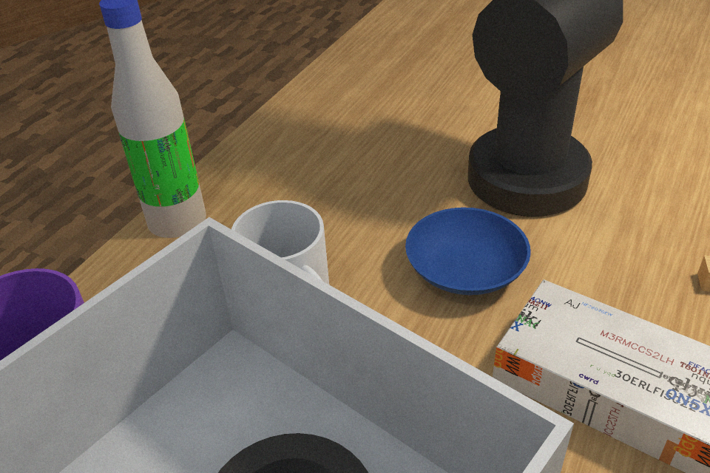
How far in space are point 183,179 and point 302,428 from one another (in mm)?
272

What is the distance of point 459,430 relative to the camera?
465 mm

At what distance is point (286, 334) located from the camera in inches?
21.78

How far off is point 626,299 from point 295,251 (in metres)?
0.292

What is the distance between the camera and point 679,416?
0.488 metres

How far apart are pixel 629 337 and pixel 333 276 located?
10.23 inches

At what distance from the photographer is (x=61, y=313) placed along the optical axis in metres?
0.558

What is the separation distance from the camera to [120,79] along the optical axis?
0.614m

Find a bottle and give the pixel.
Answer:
[151,127]

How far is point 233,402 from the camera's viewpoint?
0.559 metres

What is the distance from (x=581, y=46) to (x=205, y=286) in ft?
1.207

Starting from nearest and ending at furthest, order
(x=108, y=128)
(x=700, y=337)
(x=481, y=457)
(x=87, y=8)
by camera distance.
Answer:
(x=481, y=457)
(x=700, y=337)
(x=108, y=128)
(x=87, y=8)

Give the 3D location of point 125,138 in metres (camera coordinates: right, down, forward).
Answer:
(-0.206, -0.088, 0.645)

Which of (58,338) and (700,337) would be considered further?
(700,337)

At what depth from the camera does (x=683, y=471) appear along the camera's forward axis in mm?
501

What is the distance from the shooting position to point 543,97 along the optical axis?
62.6 cm

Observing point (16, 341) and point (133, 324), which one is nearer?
point (133, 324)

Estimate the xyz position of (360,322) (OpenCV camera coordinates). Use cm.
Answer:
(0.4, 5.7, 47.2)
